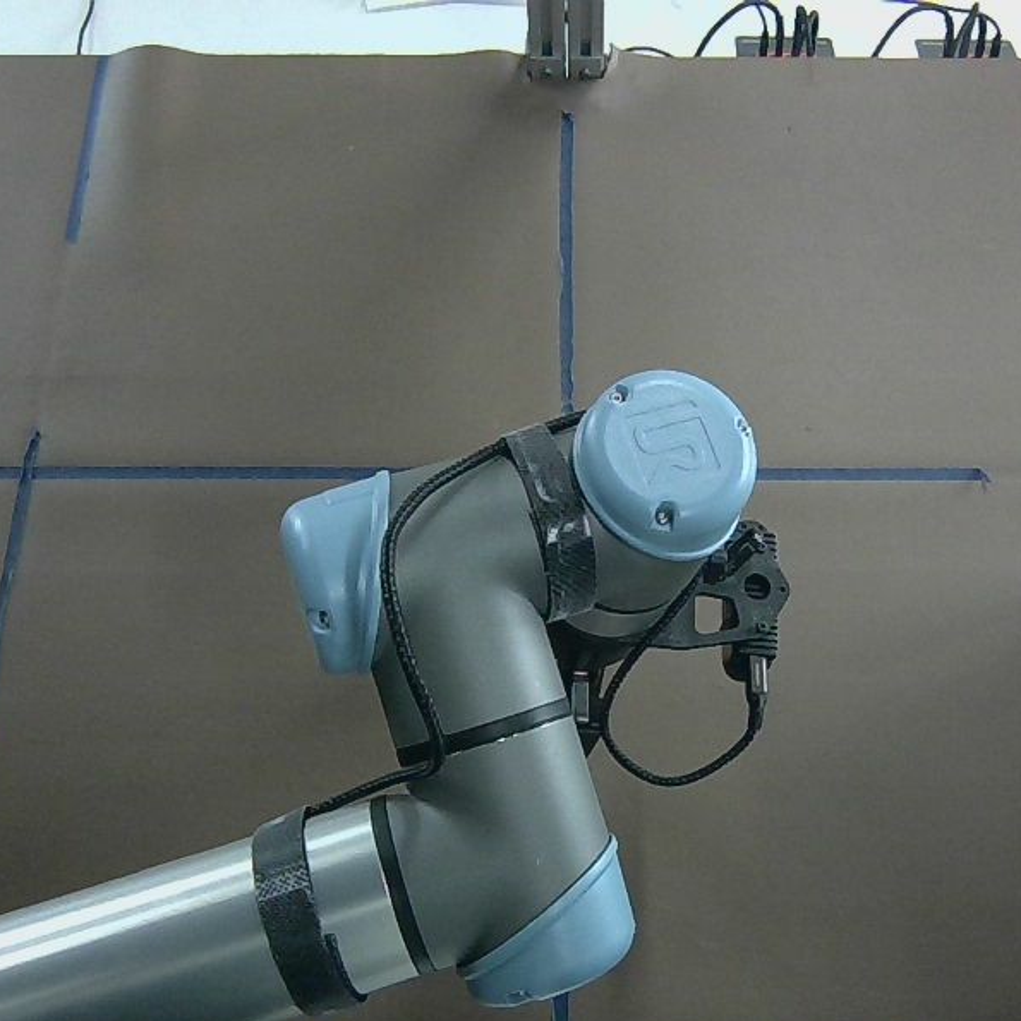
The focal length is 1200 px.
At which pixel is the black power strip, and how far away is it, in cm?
(975, 40), 112.8 cm
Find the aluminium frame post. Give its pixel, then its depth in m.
(563, 38), 0.988 m
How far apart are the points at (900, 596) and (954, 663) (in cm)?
6.1
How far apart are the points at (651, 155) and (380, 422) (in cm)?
33.2
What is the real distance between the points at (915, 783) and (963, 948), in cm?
11.1
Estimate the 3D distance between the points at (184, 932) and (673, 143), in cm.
79.6
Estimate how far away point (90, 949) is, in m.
0.454
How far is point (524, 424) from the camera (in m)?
0.911
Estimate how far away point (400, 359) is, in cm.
93.3
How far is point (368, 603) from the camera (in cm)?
46.6
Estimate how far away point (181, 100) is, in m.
1.021
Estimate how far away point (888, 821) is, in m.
0.810
